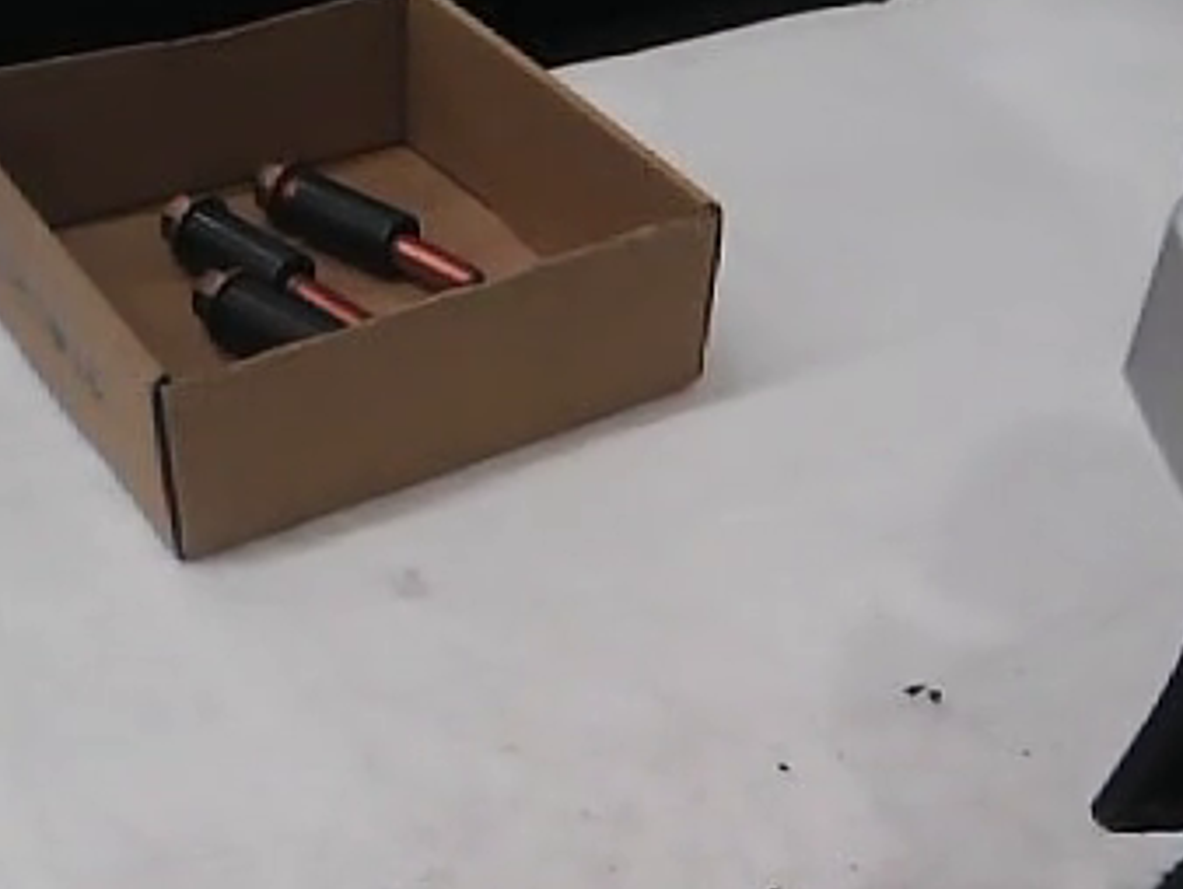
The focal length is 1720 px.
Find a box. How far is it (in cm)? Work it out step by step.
Location: (439, 414)
Endpoints: (11, 333), (656, 157)
Size in pixels = sqrt((656 - 11)**2 + (333 - 157)**2) = 669 px
True size ~ 16.2 cm
Distance from the camera = focal length * true size / size in pixels = 1720 * 16.2 / 669 = 41.7 cm
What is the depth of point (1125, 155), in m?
0.546
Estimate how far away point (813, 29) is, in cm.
59.4
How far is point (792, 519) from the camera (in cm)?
40.8
